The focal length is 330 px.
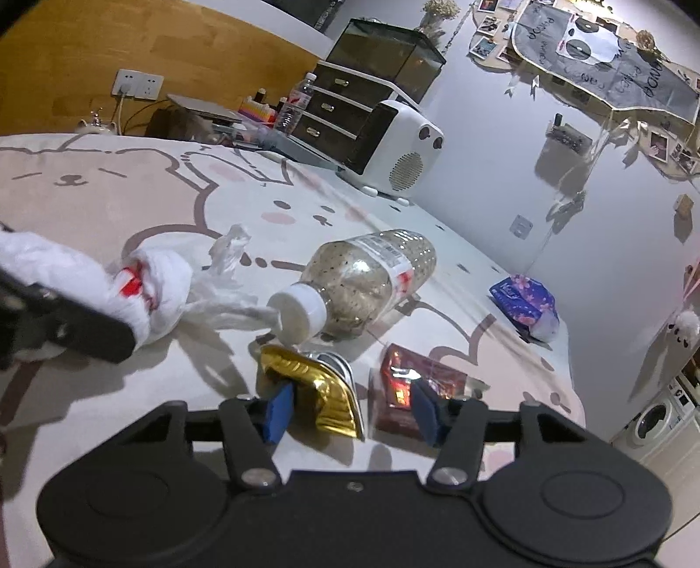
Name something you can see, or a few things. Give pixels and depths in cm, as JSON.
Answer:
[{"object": "blue flowered tissue pack", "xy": [525, 306], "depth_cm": 46.8}, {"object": "dark red cellophane-wrapped packet", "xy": [397, 380], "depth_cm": 19.1}, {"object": "crumpled gold foil wrapper", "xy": [324, 393], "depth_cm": 13.3}, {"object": "white fan heater", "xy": [394, 153], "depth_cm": 68.8}]

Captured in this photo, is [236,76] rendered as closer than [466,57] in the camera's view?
No

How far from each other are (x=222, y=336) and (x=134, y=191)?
20.4 cm

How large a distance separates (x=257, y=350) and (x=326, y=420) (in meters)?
0.071

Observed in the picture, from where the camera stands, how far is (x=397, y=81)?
2.496 ft

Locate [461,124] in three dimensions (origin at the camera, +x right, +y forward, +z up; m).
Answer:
(0.322, 0.861, 0.553)

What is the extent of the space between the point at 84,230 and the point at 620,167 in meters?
1.067

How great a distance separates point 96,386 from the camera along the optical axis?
10.8 cm

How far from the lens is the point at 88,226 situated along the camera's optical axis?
0.589ft

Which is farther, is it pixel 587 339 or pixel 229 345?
pixel 587 339

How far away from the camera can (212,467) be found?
0.107 metres

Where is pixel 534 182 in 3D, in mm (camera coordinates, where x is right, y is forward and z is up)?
(499, 771, 341)

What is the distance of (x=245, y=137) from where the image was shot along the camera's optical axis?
76.6 centimetres

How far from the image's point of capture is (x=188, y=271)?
0.147m

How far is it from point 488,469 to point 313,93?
1.047 metres

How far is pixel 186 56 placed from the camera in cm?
70.7

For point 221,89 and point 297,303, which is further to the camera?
point 221,89

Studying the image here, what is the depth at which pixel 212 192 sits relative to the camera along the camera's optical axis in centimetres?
33.0
